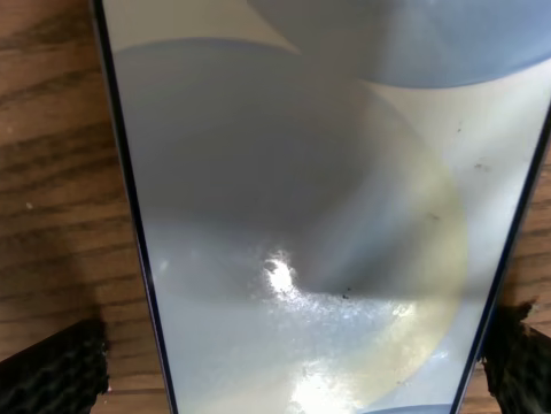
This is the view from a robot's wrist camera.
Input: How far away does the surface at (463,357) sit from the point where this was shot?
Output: 3.4 in
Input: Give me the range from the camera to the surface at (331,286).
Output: 3.1 in
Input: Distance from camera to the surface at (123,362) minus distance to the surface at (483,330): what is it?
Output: 0.8 in
